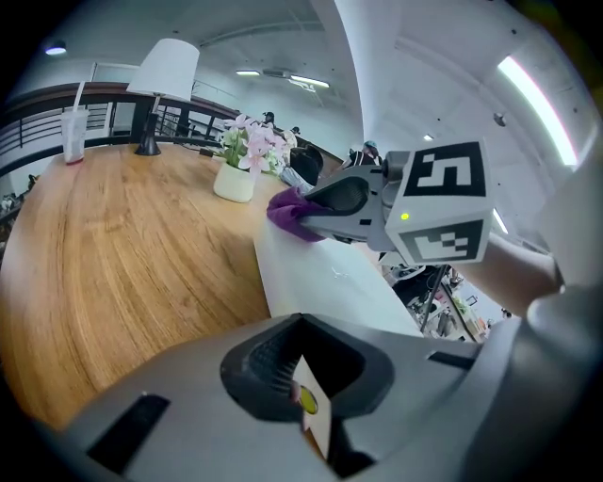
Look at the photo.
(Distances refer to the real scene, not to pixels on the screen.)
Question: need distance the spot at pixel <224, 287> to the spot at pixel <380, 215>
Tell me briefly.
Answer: Roughly 19.4 centimeters.

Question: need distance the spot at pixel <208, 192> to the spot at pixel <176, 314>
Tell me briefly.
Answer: Roughly 29.1 centimeters.

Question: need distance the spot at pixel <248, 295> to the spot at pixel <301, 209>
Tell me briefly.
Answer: Roughly 13.2 centimeters.

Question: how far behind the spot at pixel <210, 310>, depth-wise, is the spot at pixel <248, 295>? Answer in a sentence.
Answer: The gap is 4.0 centimeters.

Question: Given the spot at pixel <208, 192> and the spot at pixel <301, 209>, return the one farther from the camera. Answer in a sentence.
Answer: It would be the spot at pixel <208, 192>.

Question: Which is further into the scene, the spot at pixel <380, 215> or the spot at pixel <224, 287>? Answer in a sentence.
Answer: The farther one is the spot at pixel <224, 287>.

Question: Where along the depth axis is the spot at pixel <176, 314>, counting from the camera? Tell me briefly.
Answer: Maybe 10.9 centimeters.

